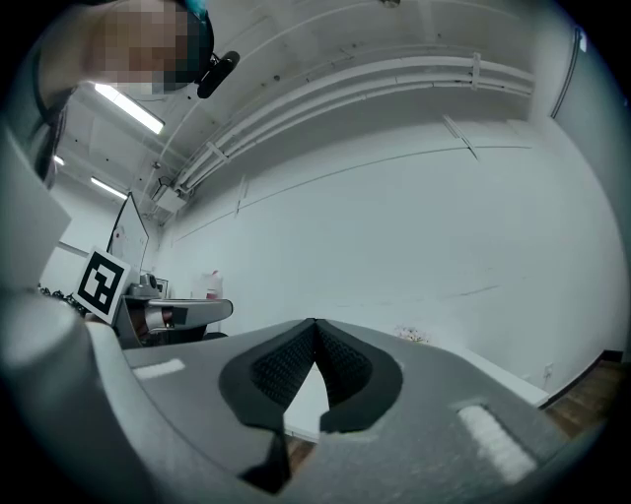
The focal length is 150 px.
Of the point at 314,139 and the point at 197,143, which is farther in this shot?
the point at 197,143

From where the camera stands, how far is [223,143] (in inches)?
50.94

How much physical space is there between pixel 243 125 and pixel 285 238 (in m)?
1.236

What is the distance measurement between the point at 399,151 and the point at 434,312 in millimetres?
1184

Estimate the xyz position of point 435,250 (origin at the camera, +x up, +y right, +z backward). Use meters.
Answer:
(-0.011, 0.690, -0.727)

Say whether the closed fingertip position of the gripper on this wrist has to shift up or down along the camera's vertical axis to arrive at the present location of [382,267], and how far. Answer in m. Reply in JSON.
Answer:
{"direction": "down", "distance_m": 0.057}

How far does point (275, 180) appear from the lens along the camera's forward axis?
1483 mm

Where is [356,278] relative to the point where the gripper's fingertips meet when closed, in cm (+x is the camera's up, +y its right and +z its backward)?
(-12.8, 25.5, -77.9)

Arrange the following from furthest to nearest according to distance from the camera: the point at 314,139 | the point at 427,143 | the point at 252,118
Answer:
the point at 314,139 > the point at 252,118 > the point at 427,143

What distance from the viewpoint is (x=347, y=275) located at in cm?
91.1

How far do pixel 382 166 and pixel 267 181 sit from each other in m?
1.176

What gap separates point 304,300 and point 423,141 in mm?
1584

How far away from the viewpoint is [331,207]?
1.096m

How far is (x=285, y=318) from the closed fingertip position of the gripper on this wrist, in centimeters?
102.1

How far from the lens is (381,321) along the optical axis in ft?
2.471

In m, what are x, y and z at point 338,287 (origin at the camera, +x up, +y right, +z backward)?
(-0.248, 0.144, -0.913)

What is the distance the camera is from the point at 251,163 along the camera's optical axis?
184.3cm

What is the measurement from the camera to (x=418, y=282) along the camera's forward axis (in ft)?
2.382

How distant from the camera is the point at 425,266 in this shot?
73.1 cm

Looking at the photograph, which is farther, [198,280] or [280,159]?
[280,159]

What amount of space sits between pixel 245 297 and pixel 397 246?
4.131ft

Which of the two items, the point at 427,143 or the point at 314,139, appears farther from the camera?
the point at 314,139

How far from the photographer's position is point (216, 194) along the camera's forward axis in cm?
205.1

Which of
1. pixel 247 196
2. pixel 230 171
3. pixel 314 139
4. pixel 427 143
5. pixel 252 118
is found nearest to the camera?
pixel 427 143

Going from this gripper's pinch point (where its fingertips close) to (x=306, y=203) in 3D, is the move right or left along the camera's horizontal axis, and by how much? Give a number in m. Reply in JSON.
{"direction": "left", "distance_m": 0.073}

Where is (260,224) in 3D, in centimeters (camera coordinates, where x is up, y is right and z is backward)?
(22.8, -52.6, -136.7)

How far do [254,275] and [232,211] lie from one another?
0.961 m
